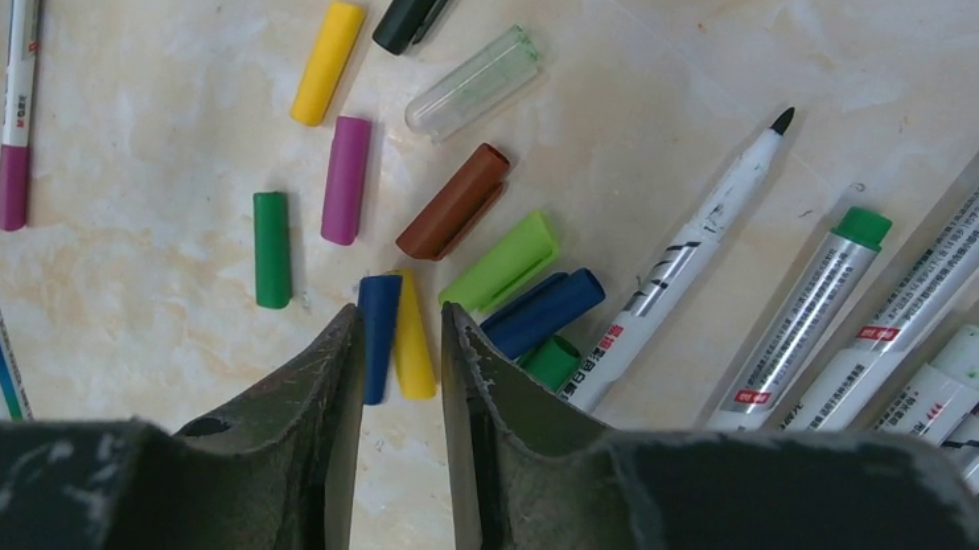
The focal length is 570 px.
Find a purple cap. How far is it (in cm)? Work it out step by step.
Pixel: (354, 127)
Edges: (337, 244), (353, 118)
Apparent size = √((353 − 337)² + (244 − 118)²) = 127 px
Physical size ≈ 4.2 cm
Depth = focal length × physical size ÷ apparent size = 570 × 4.2 ÷ 127 = 18.9 cm
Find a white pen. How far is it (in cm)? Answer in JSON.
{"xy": [12, 189], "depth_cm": 27.1}
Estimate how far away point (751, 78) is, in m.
0.143
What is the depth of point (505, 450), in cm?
6.2
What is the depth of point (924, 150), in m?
0.129
